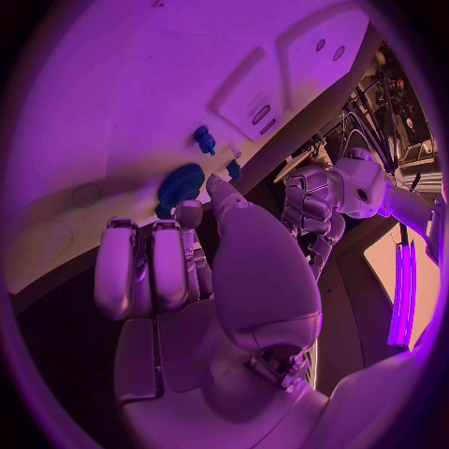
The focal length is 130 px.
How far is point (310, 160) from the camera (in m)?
1.348
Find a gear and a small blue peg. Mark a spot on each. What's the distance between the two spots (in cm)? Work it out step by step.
Gear: at (178, 184), depth ≈ 12.6 cm
Small blue peg: at (203, 139), depth ≈ 9.5 cm
Difference in the image plane ≈ 3.8 cm
Depth difference = 12.6 - 9.5 = 3.1 cm
Distance = sqrt(difference in the image plane^2 + depth difference^2) = sqrt(3.8^2 + 3.1^2) = 4.9 cm
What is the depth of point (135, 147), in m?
0.067
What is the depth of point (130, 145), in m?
0.063
